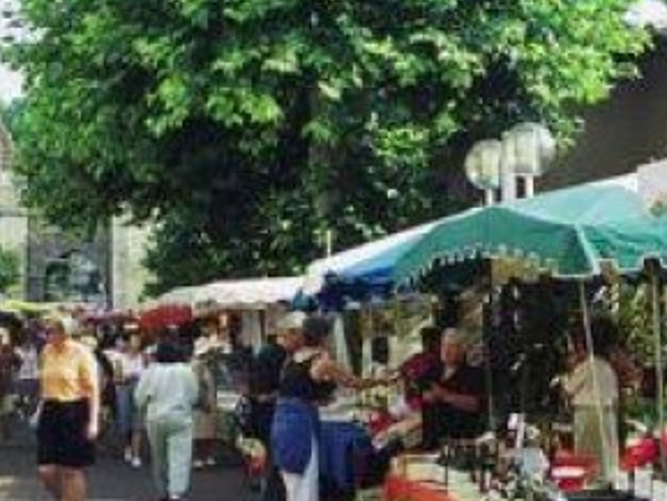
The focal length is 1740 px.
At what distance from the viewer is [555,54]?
2243 cm

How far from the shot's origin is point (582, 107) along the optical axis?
29.0 metres

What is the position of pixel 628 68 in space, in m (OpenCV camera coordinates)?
(4.13, -2.55, 24.37)

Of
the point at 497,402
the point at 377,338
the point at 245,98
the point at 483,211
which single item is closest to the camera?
the point at 483,211

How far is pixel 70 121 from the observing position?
79.6ft

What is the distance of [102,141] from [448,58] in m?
5.00

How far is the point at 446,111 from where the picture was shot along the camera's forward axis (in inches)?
890

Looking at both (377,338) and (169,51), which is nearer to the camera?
(169,51)

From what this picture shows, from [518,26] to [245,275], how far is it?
7.66m

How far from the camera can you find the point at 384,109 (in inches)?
883

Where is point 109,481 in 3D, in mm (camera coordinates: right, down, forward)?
(-2693, 2777, 20991)

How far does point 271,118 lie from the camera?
71.1 feet

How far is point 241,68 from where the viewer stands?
2159 centimetres

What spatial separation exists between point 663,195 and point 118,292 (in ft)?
215

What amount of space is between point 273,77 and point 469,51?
249cm

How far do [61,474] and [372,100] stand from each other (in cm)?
856

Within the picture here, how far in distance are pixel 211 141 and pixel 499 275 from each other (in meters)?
10.8

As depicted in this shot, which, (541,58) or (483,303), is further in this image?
(541,58)

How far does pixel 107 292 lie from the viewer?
3004 inches

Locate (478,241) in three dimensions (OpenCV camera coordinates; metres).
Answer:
(0.86, -0.06, 10.35)

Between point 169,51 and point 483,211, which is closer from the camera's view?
point 483,211

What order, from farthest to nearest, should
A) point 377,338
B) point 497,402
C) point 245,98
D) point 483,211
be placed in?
point 377,338 → point 245,98 → point 497,402 → point 483,211

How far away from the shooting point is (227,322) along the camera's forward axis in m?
34.0
